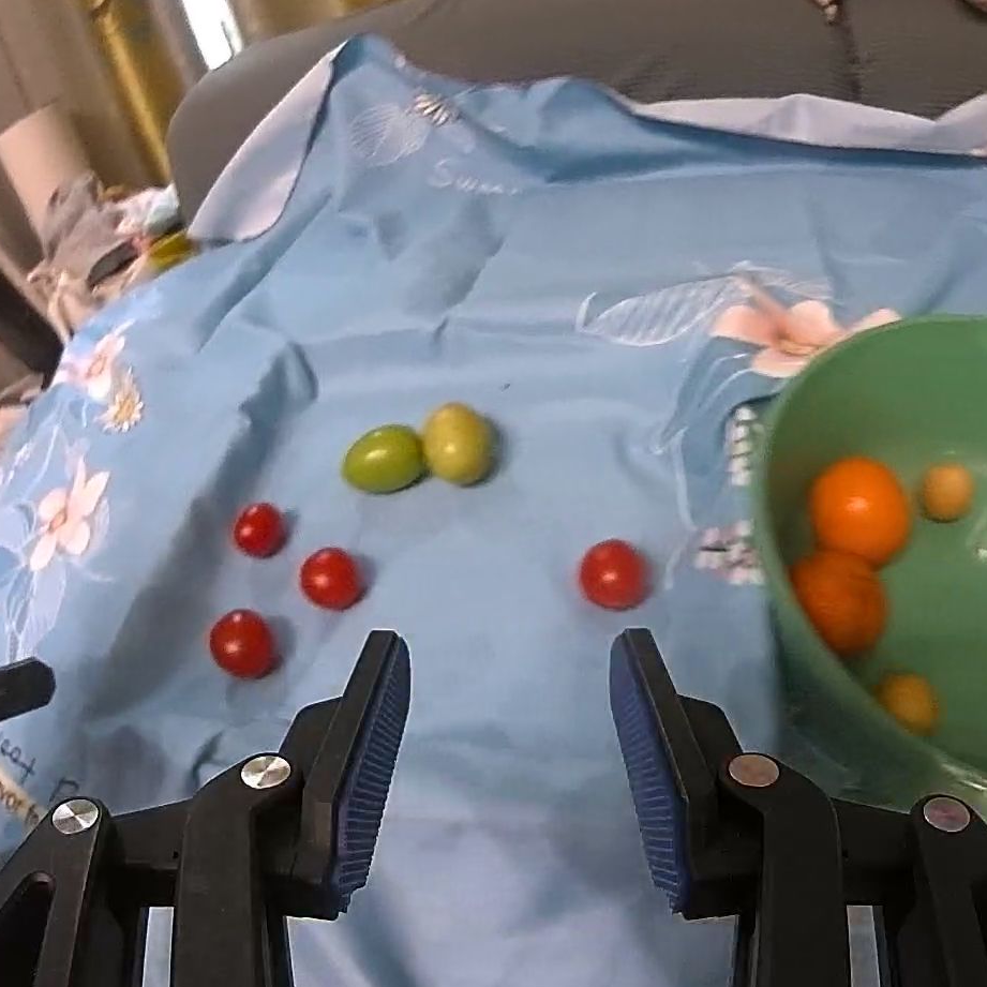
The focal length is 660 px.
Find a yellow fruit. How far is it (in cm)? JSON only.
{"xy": [950, 489], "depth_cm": 23.2}
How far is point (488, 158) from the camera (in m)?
0.585
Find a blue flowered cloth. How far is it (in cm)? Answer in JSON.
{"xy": [546, 256], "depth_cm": 46.1}
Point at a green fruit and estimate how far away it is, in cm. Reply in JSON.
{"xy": [455, 435], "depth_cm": 31.7}
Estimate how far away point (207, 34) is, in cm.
86.6
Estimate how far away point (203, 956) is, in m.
0.046
